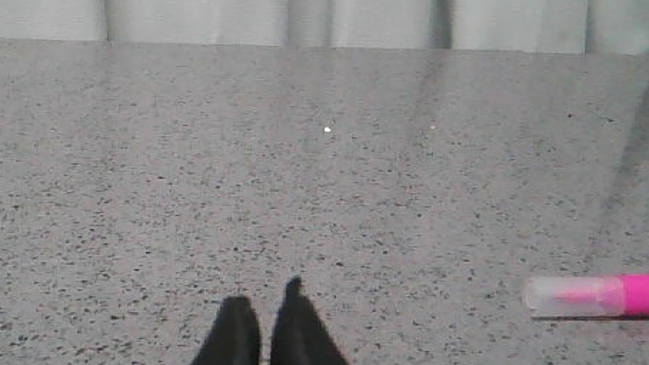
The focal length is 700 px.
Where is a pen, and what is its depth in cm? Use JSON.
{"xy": [618, 295], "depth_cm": 27.2}
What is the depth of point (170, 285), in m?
0.28
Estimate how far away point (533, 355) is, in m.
0.25
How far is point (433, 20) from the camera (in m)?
0.66
